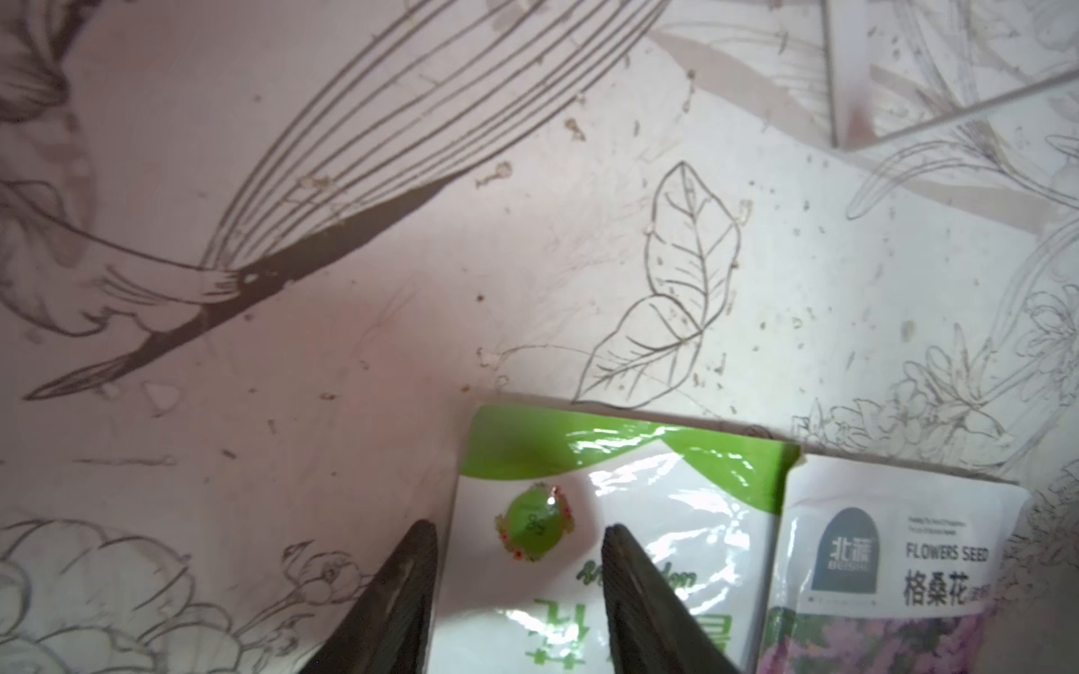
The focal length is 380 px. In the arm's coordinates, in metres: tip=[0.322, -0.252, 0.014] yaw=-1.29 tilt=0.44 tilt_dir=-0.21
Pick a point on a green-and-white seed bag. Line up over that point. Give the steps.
Green-and-white seed bag: pixel (619, 502)
Going straight down, the gripper lands at: (520, 538)
Gap right in the image ≈ 0.027 m
Gap up in the image ≈ 0.007 m
Image right, in the arm's axes = (cos(yaw), sin(yaw)) = (cos(-1.29), sin(-1.29)) = (0.277, -0.961)
Image up, in the arm's axes = (-sin(yaw), cos(yaw)) = (0.961, 0.277)
Move = gap right × image right + gap up × image up = 0.027 × (0.277, -0.961) + 0.007 × (0.961, 0.277) = (0.014, -0.024) m
New position = tip + move = (0.322, -0.252) + (0.014, -0.024) = (0.336, -0.276) m
Distance to move = √(0.014² + (-0.024)²) = 0.028 m
Lined up already (within 0.02 m)? 0.028 ≥ 0.02, so no
